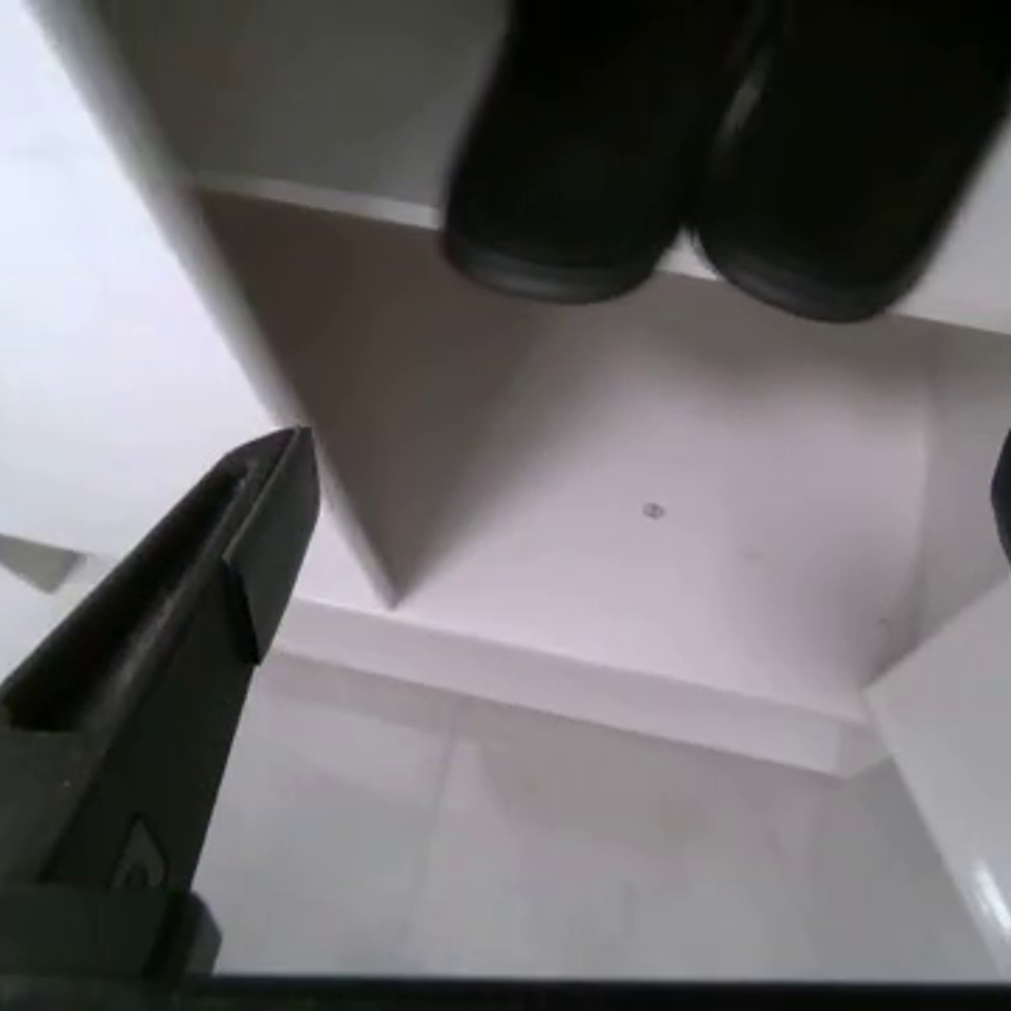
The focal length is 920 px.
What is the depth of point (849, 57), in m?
0.261
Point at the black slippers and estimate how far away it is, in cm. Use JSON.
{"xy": [717, 141], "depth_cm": 26.0}
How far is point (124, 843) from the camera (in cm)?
7.6
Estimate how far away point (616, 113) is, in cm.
26.3
